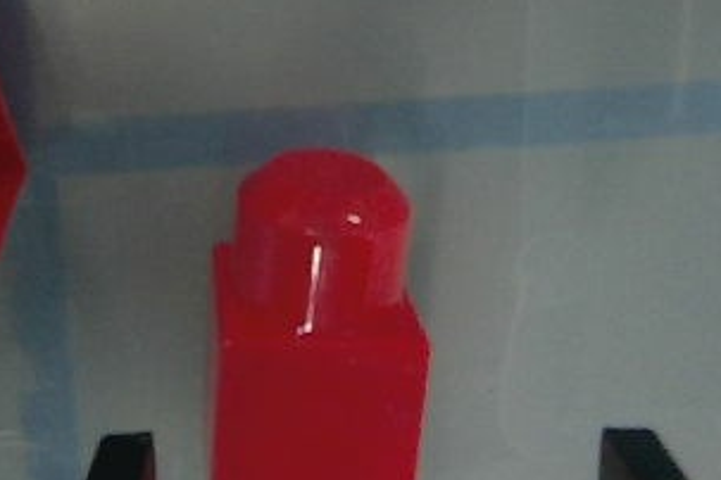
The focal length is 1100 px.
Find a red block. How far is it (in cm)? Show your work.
Position in the image: (322, 352)
Edges: (215, 351), (429, 355)
Apparent size = √((429 - 215)² + (355 - 351)²) = 214 px
Real size ≈ 3.1 cm
Depth = focal length · real size / apparent size = 1100 · 3.1 / 214 = 15.9 cm
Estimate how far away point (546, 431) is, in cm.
21.3
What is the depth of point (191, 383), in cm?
20.1
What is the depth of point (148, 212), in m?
0.189
